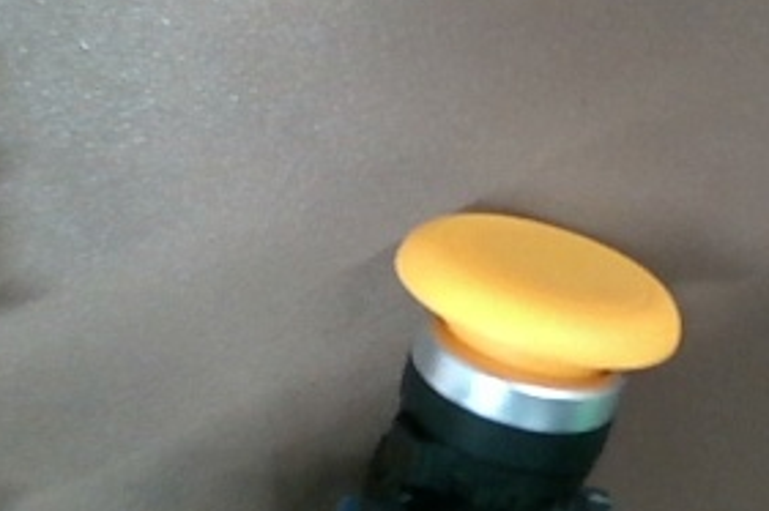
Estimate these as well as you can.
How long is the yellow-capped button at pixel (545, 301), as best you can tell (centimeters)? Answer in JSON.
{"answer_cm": 3.8}
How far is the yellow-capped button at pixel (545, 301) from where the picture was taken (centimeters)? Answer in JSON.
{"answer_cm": 13.4}
